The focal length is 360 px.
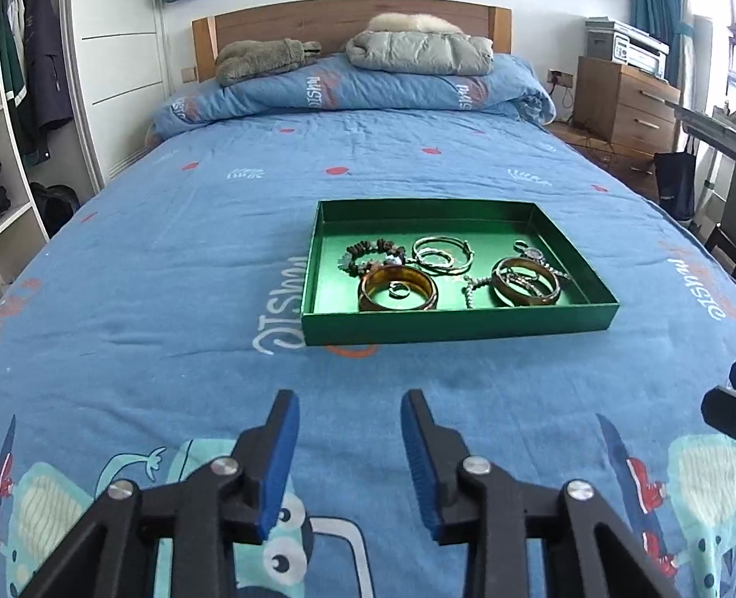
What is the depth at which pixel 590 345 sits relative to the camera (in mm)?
287

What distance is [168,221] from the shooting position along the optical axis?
50.7 centimetres

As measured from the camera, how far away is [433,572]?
0.164 m

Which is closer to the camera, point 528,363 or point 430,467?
point 430,467

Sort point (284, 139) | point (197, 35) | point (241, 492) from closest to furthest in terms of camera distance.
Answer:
point (241, 492) → point (284, 139) → point (197, 35)

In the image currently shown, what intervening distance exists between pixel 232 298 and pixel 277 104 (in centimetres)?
107.1

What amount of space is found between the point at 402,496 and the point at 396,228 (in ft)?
1.059

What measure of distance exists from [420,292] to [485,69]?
119.9cm

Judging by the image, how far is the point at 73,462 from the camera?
0.198 metres

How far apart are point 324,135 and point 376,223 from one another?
0.540m

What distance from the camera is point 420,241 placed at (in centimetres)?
41.3

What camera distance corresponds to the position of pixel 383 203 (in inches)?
17.57

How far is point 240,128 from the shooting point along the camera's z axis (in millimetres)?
1033

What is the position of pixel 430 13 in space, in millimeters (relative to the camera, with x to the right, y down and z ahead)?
(315, -1356, 1272)

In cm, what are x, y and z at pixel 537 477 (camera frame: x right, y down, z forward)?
(11.8, 12.1, 20.2)

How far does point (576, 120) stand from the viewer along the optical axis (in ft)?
5.174

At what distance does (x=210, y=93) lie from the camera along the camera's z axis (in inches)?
42.76

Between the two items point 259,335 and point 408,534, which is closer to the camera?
point 408,534

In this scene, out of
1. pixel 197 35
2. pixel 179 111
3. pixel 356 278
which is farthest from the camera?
pixel 197 35

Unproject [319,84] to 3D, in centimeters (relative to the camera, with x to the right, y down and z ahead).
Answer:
(-16.6, -76.6, 109.9)

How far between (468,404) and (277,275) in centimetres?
23.7

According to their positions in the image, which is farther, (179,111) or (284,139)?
(179,111)

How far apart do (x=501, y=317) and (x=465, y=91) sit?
1.171 metres
